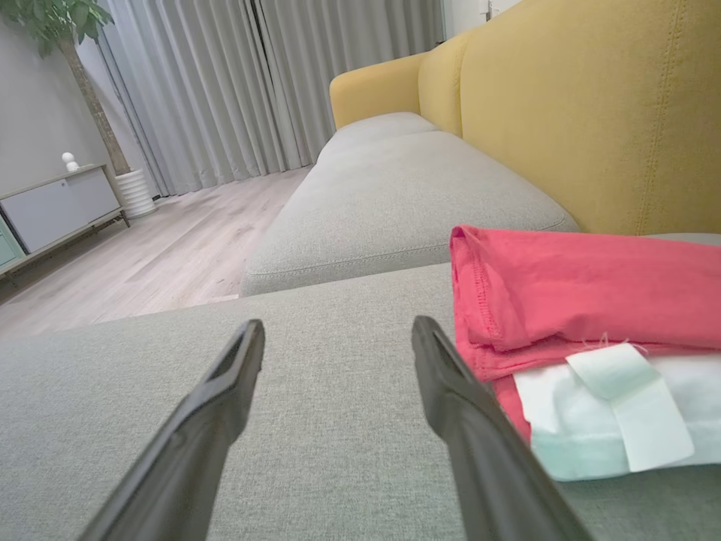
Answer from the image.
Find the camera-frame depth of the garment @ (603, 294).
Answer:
Approx. 20.1 cm
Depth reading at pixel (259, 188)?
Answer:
Approx. 310.9 cm
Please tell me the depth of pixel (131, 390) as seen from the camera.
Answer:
Approx. 28.2 cm
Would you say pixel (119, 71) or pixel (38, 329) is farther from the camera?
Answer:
Pixel (119, 71)
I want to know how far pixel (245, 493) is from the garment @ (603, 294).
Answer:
Approx. 21.7 cm
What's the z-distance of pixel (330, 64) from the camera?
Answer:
Approx. 329.4 cm
